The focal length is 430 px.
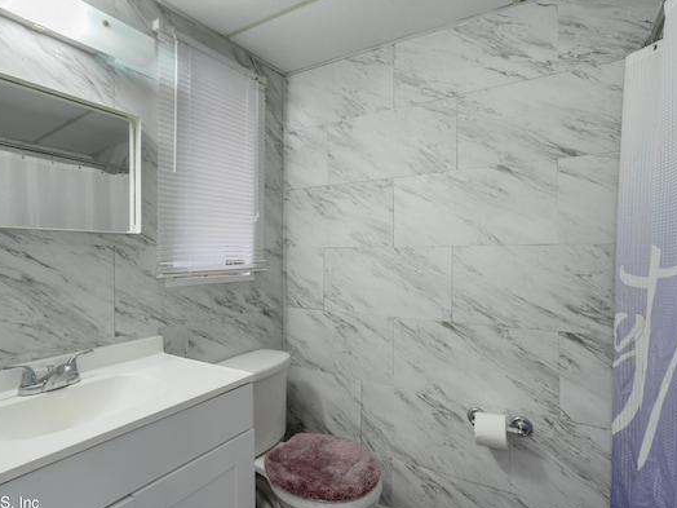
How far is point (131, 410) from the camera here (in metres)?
1.08

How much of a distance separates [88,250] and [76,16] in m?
0.74

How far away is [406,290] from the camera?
194cm

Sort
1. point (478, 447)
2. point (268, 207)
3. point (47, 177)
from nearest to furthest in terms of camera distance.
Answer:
1. point (47, 177)
2. point (478, 447)
3. point (268, 207)

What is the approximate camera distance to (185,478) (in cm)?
115

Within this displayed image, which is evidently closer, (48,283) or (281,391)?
(48,283)

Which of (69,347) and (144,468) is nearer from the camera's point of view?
(144,468)

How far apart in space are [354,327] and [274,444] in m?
0.63

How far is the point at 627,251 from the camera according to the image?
56.5 inches

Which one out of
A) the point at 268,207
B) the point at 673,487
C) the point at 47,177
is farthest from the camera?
the point at 268,207

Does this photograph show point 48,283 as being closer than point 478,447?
Yes

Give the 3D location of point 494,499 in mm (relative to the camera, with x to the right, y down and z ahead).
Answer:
(616, 977, 1759)

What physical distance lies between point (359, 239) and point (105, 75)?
1236mm

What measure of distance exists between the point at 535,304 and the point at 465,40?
3.68 feet

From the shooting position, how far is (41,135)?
128 cm

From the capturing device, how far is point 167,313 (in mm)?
1677

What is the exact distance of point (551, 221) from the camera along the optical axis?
5.49 ft

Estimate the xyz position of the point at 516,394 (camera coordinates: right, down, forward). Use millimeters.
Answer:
(690, 550, 1730)

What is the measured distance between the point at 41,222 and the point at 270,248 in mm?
1101

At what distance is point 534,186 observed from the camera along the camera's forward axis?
5.58 ft

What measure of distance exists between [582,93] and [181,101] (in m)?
1.54

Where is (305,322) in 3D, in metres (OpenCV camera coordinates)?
(-0.17, 0.36, 2.22)

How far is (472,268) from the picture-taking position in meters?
1.81
